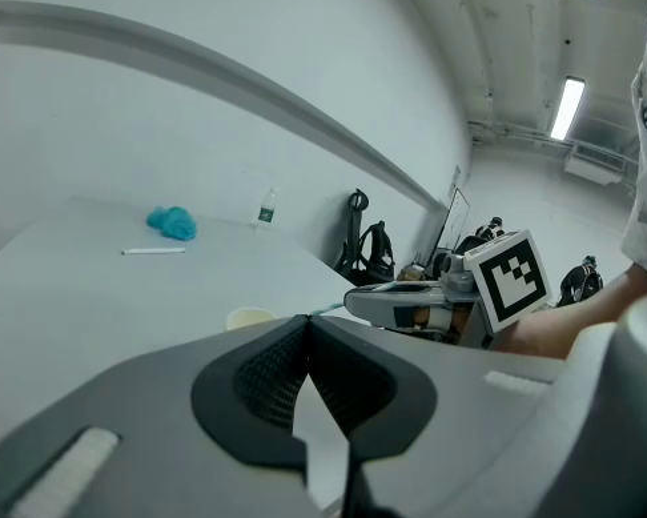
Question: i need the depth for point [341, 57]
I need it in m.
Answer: The camera is 0.833 meters from point [341, 57].

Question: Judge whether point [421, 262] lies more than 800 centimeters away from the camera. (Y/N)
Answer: N

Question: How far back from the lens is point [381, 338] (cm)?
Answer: The depth is 8.7 centimeters.

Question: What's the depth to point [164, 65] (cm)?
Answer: 45.6 centimeters from the camera.

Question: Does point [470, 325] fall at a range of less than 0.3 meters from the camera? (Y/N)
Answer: Y

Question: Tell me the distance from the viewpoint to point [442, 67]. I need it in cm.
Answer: I'd say 151.5 centimeters.

